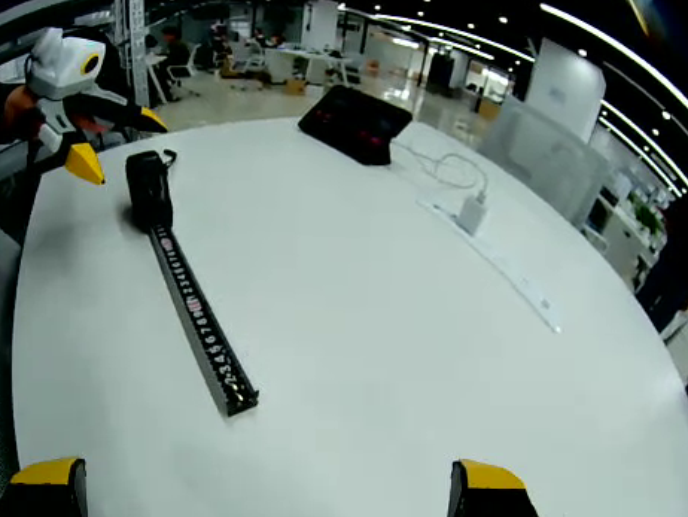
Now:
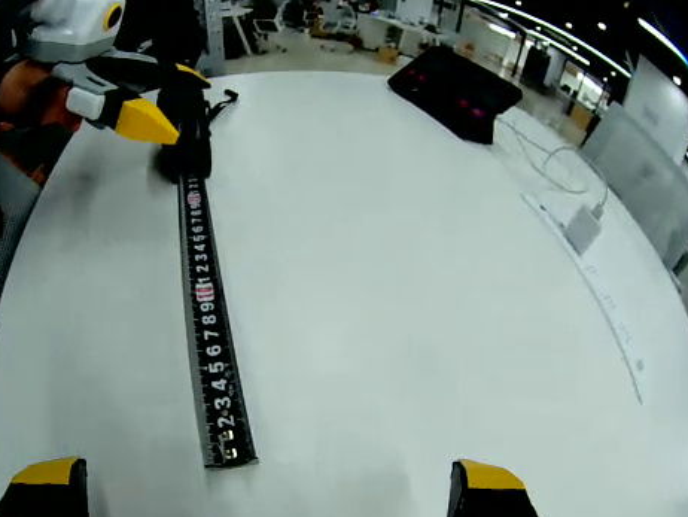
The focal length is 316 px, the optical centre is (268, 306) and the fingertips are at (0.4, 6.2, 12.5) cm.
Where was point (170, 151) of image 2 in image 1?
[135, 206]
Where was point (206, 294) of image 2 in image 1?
[194, 306]
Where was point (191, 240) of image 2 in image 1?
[176, 270]
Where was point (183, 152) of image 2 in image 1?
[151, 206]
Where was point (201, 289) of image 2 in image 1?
[191, 303]
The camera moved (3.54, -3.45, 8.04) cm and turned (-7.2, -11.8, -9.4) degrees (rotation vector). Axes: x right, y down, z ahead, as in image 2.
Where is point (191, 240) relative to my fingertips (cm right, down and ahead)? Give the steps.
Match in image 1: (176, 270)
Lens distortion: small
Without the rotation = (176, 270) rotated by (7.2, 11.8, 9.4) degrees = (252, 222)
Shift in x = 252 - 191 = 61 px
Pixels from centre = 252 - 268 = -16 px
Depth = (focal length * move right - pixels from centre * move ahead) / shift = (316 * 3.54 - (-16) * 8.04) / 61 = (1118.64 - (-128.64)) / 61 = 1247.28 / 61 = 20.4 cm
Right of the camera ~ -5.2 cm
Down from the camera ~ -4.4 cm
From the fingertips = (right, down, depth) - fingertips = (-5.2, -4.4, 20.4) - (0.4, 6.2, 12.5) = (-5.6, -10.6, 7.9) cm
Between the fingers? no
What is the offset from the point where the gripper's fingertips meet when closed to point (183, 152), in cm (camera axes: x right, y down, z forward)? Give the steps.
Match in image 1: (151, 206)
Lens distortion: large, but it mostly cancels out here
Without the rotation = (151, 206) rotated by (7.2, 11.8, 9.4) degrees = (237, 154)
Shift in x = 237 - 183 = 54 px
Pixels from centre = 237 - 268 = -31 px
Depth = (focal length * move right - pixels from centre * move ahead) / shift = (316 * 3.54 - (-31) * 8.04) / 54 = (1118.64 - (-249.24)) / 54 = 1367.88 / 54 = 25.3 cm
Right of the camera ~ -7.7 cm
Down from the camera ~ -13.8 cm
From the fingertips = (right, down, depth) - fingertips = (-7.7, -13.8, 25.3) - (0.4, 6.2, 12.5) = (-8.1, -20.0, 12.8) cm
Between the fingers? no
